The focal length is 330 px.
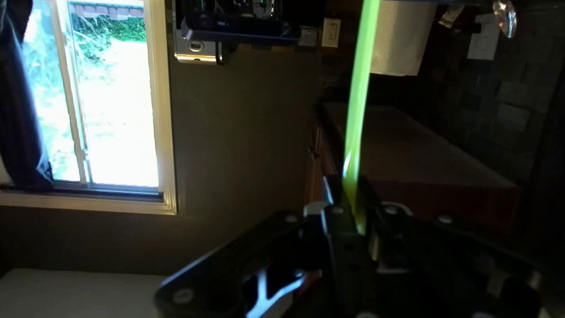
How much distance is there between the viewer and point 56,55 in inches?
62.24

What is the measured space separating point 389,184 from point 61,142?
175.9cm

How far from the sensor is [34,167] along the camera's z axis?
66.98 inches

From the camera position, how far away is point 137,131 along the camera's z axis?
1706 mm

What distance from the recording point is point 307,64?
1475 mm

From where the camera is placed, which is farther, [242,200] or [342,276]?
[242,200]

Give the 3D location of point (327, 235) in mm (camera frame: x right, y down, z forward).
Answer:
(14, 25, 106)

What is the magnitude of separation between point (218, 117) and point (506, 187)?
1.227m

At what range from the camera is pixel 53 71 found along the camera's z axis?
1614 mm

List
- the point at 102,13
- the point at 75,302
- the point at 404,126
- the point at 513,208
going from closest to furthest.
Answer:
the point at 513,208 < the point at 404,126 < the point at 102,13 < the point at 75,302

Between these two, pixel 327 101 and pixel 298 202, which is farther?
pixel 298 202

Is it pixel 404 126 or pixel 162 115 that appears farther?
pixel 162 115

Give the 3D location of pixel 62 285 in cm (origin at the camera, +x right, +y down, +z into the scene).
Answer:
(-121.8, 70.3, 182.8)

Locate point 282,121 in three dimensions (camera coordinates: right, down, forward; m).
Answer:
(0.000, -0.181, 1.581)

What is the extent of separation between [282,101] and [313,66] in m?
0.214

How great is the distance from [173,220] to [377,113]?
3.977 feet

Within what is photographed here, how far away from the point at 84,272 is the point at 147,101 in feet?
3.626

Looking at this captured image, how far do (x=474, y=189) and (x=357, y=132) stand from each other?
650mm

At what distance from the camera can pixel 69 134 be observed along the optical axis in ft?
5.667

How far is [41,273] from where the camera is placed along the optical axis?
6.282 feet

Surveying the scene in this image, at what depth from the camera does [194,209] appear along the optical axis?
1773 millimetres

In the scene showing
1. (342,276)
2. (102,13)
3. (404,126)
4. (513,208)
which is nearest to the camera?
(342,276)

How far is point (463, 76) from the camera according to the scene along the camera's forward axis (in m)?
0.904
